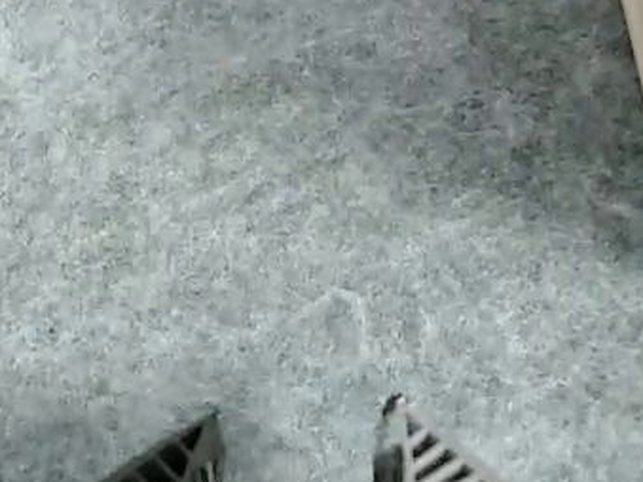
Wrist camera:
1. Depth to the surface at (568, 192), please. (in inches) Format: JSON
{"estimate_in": 7.0}
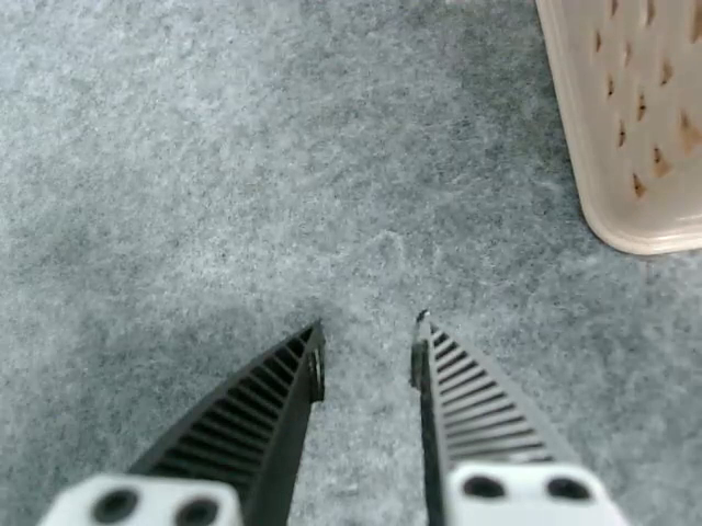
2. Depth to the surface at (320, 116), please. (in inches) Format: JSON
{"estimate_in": 7.7}
